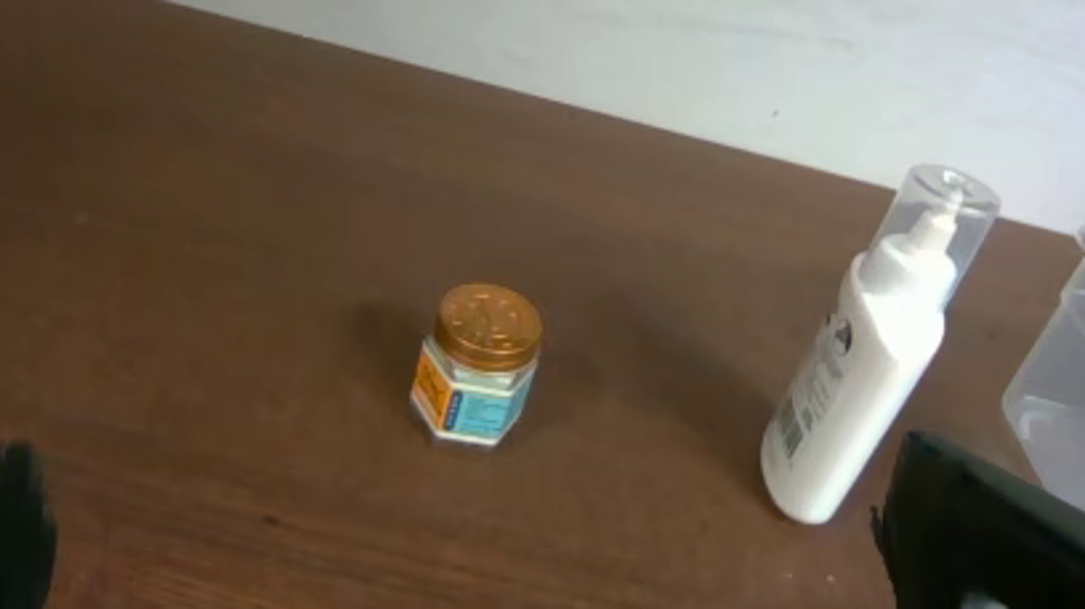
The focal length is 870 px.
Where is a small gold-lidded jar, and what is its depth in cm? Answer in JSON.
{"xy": [480, 365], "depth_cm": 30.2}
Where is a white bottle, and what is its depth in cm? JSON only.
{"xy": [860, 365], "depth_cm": 28.9}
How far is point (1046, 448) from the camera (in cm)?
36.9
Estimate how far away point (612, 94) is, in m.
0.623
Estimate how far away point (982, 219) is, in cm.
27.5
